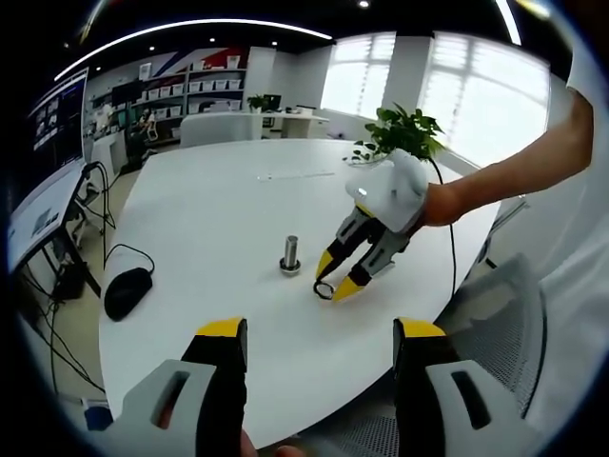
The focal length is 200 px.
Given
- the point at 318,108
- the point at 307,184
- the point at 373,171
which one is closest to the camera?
the point at 373,171

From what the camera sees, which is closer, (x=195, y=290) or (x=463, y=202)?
(x=463, y=202)

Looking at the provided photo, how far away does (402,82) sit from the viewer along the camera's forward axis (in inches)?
89.11

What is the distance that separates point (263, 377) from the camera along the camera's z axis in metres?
0.19

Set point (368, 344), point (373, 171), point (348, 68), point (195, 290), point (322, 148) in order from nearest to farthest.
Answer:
point (373, 171)
point (368, 344)
point (195, 290)
point (322, 148)
point (348, 68)

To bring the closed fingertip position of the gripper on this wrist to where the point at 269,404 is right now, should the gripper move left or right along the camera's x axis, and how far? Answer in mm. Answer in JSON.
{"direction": "left", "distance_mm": 55}

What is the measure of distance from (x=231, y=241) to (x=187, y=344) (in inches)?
8.52

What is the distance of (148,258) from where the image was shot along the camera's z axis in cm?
28.7

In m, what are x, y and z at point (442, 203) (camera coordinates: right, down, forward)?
(0.156, -0.037, 0.211)

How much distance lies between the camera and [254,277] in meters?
0.31

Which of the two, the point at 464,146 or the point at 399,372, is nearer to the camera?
the point at 399,372

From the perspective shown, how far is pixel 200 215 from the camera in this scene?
420 millimetres

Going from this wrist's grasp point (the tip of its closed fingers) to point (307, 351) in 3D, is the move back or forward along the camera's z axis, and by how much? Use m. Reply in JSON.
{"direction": "forward", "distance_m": 0.113}

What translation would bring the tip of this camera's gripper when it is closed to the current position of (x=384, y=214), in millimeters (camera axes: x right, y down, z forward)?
(64, -76, 72)

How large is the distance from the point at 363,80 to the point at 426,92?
1326 mm

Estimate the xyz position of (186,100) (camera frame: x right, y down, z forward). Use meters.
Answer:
(-2.716, -2.793, 2.906)

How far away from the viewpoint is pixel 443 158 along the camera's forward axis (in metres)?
2.22

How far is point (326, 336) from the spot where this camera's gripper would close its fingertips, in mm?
160

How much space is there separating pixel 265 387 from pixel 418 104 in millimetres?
3323

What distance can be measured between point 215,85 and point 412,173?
189.32 inches

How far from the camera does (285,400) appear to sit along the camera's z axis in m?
0.17

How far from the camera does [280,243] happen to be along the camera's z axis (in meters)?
0.39

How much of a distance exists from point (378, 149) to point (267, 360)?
38.65 inches

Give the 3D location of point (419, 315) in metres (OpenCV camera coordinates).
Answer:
(0.179, 0.142, 0.293)

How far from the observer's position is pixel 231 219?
1.394 ft

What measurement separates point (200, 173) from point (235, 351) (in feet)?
2.30

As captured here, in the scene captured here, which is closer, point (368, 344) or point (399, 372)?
point (399, 372)
